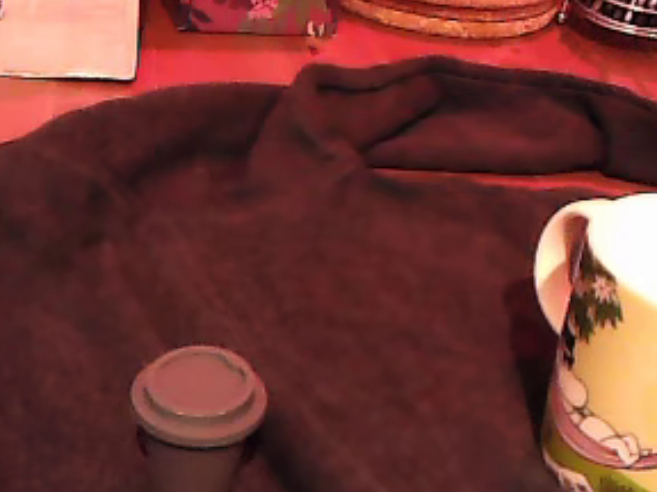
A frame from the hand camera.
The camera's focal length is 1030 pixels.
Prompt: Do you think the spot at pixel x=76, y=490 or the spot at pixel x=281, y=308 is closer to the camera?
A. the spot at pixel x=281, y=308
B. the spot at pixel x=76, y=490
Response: B

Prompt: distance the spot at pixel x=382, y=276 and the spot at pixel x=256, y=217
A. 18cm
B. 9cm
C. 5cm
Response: C

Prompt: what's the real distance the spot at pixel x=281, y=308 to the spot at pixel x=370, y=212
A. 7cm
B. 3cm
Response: A

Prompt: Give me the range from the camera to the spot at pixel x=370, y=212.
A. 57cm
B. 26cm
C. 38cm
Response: C

